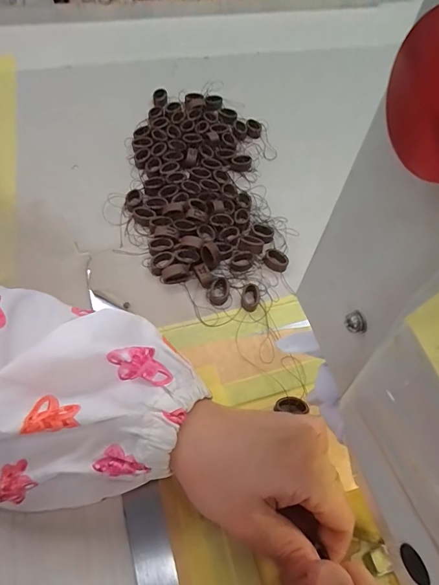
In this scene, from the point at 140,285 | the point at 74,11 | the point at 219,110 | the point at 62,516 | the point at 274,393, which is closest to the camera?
the point at 62,516

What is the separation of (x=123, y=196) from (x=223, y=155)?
0.110 m

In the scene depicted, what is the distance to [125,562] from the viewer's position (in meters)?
0.218

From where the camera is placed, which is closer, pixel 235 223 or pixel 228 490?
pixel 228 490

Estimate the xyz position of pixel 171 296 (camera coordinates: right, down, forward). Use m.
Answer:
(-0.039, 0.003, 0.312)

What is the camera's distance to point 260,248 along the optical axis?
0.330 meters

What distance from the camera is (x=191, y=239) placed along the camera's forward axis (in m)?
0.324

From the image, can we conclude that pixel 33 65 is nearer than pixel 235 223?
No

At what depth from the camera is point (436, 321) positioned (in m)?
0.071

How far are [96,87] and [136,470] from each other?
508 mm

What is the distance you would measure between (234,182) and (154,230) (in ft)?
0.319

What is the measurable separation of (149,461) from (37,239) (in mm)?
213

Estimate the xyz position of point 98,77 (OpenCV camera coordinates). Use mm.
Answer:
(-158, -281, 508)

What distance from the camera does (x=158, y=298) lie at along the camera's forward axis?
312 mm

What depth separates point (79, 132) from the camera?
1.966ft

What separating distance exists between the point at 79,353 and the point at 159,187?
8.15 inches

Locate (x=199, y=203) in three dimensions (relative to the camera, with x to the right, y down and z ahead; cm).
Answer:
(-1.8, -8.0, 34.9)

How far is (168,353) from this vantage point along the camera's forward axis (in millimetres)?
226

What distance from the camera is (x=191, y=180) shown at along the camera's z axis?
14.58 inches

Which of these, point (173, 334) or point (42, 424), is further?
point (173, 334)

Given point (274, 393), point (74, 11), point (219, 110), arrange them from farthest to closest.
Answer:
point (74, 11) > point (219, 110) > point (274, 393)

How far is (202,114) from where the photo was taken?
1.383 feet

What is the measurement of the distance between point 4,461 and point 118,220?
20.6cm
